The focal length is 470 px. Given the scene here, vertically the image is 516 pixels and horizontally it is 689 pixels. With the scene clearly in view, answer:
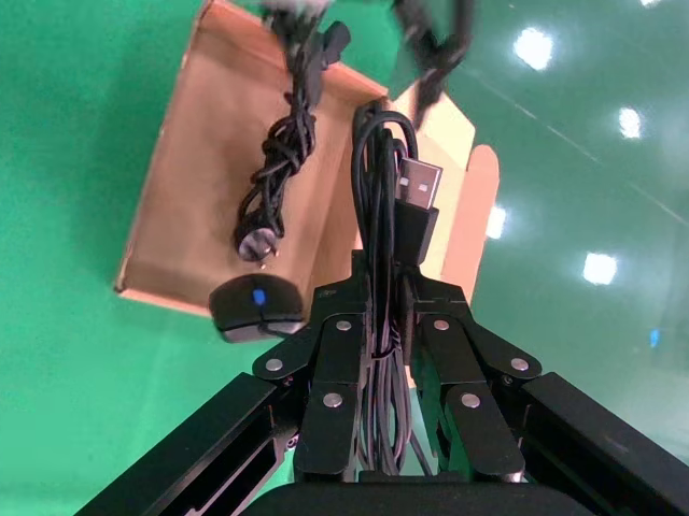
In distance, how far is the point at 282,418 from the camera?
0.10m

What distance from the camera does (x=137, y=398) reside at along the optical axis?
37.1 cm

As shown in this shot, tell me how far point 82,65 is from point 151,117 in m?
0.06

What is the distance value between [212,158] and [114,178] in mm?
76

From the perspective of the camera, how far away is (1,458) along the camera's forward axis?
0.33 meters

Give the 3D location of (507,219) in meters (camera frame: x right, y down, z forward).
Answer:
(0.204, -0.048, 0.582)

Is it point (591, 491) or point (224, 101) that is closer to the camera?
point (591, 491)

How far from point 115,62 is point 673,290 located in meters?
0.91

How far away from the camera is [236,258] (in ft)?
1.33

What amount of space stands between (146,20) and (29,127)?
0.12 meters

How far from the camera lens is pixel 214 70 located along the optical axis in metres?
0.39

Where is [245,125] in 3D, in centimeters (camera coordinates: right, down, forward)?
(-8.4, -11.3, 40.3)

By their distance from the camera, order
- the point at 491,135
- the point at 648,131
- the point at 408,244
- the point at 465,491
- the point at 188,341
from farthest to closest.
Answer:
1. the point at 648,131
2. the point at 491,135
3. the point at 188,341
4. the point at 408,244
5. the point at 465,491

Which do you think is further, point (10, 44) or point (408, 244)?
point (10, 44)

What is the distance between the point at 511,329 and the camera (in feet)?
1.95

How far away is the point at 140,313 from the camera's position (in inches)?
14.54

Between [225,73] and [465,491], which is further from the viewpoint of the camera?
[225,73]

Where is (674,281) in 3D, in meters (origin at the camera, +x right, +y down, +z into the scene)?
(0.589, 0.042, 0.814)

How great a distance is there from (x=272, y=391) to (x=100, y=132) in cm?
32.5

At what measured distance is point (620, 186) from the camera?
2.343 ft

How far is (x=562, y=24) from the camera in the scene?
625 millimetres

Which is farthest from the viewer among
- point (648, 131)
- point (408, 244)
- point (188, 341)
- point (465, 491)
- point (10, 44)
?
point (648, 131)

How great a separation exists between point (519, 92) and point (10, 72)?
1.718 feet
